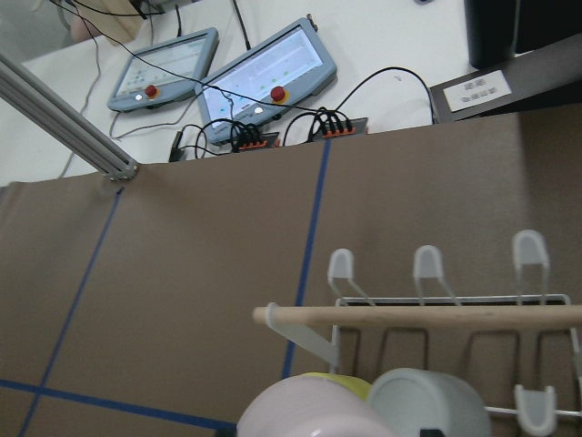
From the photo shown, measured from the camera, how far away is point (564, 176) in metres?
0.459

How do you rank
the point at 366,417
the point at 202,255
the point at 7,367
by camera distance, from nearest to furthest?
the point at 366,417 < the point at 202,255 < the point at 7,367

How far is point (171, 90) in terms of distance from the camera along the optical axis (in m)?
1.015

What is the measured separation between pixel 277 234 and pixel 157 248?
0.211 m

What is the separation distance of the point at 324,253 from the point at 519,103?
1.109 ft

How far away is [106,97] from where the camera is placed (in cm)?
119.6

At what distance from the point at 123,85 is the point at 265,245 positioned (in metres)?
0.795

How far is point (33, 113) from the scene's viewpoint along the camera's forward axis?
0.628 meters

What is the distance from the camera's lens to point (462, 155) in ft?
1.719

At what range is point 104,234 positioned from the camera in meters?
0.735

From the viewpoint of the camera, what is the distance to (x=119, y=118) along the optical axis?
3.647ft

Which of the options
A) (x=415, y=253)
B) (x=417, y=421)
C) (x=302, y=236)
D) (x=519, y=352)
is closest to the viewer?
(x=417, y=421)

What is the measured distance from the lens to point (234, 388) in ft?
1.635

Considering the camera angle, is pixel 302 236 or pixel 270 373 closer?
pixel 270 373

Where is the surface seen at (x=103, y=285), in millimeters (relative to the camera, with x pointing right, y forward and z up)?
(-303, 674, -109)

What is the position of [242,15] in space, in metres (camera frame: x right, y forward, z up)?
(-0.130, 1.098, 0.525)

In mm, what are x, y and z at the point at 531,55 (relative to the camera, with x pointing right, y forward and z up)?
(341, 596, 229)

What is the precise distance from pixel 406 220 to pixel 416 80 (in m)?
0.351

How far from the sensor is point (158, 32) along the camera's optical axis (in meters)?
1.237

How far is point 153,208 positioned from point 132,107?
464 millimetres

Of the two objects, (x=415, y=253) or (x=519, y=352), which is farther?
(x=415, y=253)

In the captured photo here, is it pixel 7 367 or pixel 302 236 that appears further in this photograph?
pixel 7 367

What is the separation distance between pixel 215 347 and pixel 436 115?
1.509 ft
